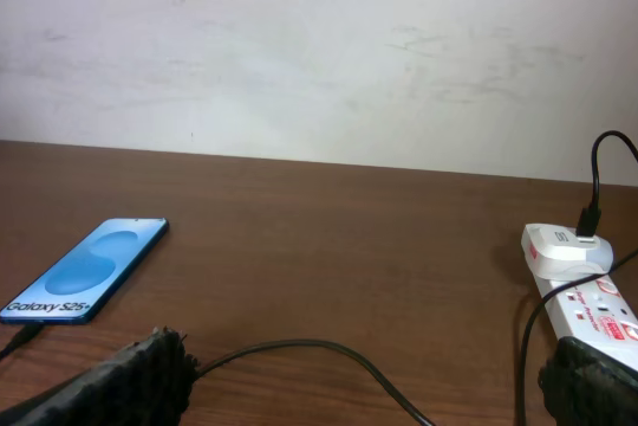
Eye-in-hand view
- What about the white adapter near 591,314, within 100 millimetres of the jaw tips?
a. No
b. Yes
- a
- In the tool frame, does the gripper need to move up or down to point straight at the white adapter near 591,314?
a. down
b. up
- a
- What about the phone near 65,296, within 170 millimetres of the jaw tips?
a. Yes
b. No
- b
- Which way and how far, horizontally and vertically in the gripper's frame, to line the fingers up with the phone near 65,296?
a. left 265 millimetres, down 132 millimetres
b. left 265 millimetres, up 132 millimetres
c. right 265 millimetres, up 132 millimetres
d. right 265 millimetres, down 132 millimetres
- a
